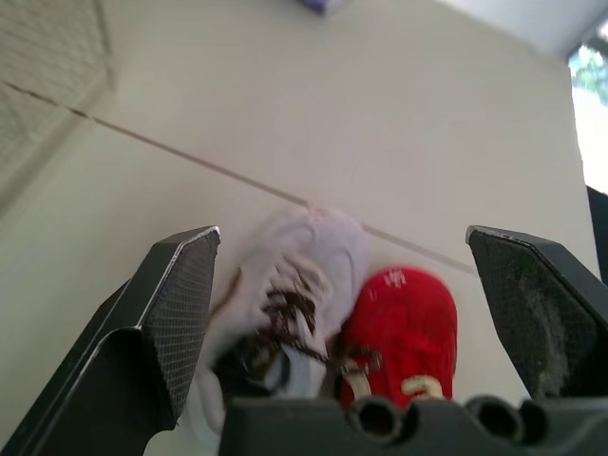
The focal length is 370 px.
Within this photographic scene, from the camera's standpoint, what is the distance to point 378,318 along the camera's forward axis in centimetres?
23.3

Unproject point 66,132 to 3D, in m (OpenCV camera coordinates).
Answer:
(-0.169, -0.065, 0.259)

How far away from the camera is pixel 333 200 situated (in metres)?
0.291

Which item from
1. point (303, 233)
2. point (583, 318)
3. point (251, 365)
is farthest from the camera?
point (303, 233)

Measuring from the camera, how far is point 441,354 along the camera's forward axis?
0.231 meters

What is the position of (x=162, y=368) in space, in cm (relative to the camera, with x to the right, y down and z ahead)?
(-2.5, 2.5, 6.4)

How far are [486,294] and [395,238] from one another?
204 millimetres

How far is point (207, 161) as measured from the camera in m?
0.281

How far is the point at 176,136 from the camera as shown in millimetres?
284

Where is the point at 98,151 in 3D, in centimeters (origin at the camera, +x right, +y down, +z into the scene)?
(-14.6, -5.2, 26.0)

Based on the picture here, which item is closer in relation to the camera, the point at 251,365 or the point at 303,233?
the point at 251,365

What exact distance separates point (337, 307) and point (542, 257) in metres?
0.175

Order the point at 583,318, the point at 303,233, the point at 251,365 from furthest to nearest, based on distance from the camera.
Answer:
the point at 303,233 > the point at 251,365 > the point at 583,318

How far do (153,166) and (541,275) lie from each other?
0.839 ft

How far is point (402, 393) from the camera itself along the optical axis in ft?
0.678

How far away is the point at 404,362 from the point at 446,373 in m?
0.033

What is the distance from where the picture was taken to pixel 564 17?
0.797m

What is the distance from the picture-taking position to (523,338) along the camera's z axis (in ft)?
0.246

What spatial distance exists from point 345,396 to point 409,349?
0.049m

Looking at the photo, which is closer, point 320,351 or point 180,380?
point 180,380

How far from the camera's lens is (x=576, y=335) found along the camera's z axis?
6.1 cm

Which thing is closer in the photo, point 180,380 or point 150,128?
point 180,380
